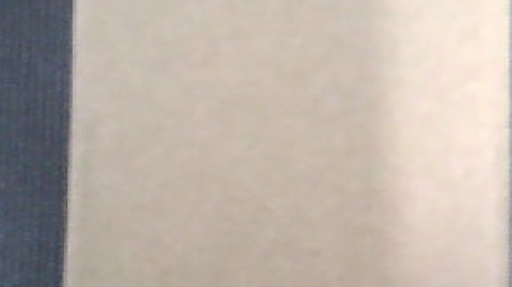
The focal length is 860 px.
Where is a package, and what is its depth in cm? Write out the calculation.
Location: (289, 147)
Opposite edges: (71, 145), (511, 145)
Size in pixels = 511 - 71 = 440 px
Real size ≈ 5.5 cm
Depth = focal length × real size / size in pixels = 860 × 5.5 / 440 = 10.8 cm
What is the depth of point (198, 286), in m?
0.104
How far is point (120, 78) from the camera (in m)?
0.107
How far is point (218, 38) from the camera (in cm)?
10.8
